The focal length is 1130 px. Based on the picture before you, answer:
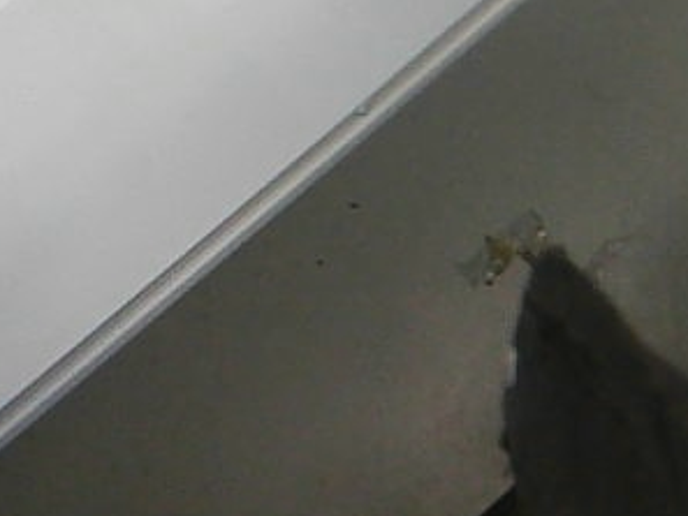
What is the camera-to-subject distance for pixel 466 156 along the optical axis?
116.1 cm

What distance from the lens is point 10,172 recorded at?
378 mm

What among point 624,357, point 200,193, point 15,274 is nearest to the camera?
point 624,357

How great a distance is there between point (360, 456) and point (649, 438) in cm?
103.2

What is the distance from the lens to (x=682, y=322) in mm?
1147

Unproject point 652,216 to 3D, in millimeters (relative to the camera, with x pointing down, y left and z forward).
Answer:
(-44, -301, 1164)

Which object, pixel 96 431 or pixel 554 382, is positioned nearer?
pixel 554 382

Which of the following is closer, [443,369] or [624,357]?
[624,357]

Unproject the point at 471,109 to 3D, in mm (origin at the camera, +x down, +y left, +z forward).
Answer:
(-151, -130, 1169)

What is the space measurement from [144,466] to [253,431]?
0.353ft

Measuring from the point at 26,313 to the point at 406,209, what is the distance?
753 millimetres

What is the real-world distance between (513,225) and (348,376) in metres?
0.221

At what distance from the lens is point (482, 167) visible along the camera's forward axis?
3.809 feet

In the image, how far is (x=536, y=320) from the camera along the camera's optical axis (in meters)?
0.111

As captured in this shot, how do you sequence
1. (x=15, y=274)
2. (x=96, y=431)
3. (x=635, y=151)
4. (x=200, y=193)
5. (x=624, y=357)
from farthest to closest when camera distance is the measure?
(x=635, y=151) > (x=96, y=431) > (x=200, y=193) > (x=15, y=274) > (x=624, y=357)

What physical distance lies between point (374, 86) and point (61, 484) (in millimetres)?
729

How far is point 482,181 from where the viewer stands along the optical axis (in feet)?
3.800

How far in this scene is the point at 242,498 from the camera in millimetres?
1096

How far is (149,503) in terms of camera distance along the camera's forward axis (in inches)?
42.86

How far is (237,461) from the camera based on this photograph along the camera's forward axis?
43.37 inches

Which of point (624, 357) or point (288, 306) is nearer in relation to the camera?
point (624, 357)

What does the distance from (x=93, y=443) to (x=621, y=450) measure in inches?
41.11

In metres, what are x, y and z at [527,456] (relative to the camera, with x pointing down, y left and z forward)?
(0.019, -0.017, 0.117)
